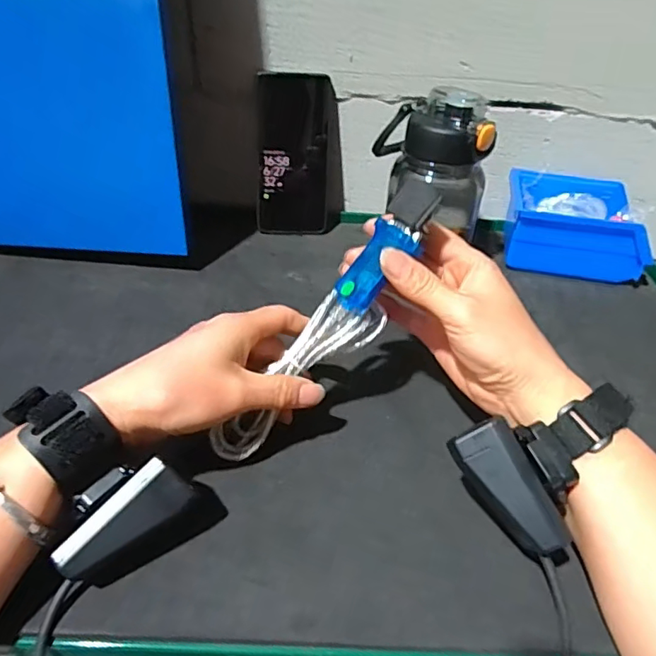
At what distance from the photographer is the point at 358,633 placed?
0.895 ft

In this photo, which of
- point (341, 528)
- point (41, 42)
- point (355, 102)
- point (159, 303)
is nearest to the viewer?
point (341, 528)

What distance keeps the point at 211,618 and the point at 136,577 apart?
0.162 ft

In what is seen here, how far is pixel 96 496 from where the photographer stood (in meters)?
0.272

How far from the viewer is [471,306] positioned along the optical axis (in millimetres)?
310

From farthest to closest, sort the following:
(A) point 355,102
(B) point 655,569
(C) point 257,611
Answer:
(A) point 355,102 → (C) point 257,611 → (B) point 655,569

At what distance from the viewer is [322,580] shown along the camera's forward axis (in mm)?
293

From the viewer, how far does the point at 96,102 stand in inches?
30.16

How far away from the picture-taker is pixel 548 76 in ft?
1.788

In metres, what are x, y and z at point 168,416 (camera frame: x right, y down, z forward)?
(-0.084, 0.047, 0.284)

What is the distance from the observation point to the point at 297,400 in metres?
0.331

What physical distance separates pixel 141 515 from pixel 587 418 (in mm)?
239

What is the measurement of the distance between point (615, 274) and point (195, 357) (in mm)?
439

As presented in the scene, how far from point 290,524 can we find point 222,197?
413 mm

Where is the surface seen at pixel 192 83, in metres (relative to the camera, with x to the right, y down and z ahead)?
(-0.137, -0.247, 0.547)

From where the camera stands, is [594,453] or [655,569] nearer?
[655,569]

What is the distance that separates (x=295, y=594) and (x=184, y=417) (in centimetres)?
11.1

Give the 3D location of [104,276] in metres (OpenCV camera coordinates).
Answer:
(-0.215, -0.049, 0.521)

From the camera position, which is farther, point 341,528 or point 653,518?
point 341,528

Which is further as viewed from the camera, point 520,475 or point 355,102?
point 355,102

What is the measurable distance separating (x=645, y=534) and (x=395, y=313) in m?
0.199

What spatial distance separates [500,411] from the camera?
0.324 meters

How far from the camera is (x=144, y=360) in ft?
0.970
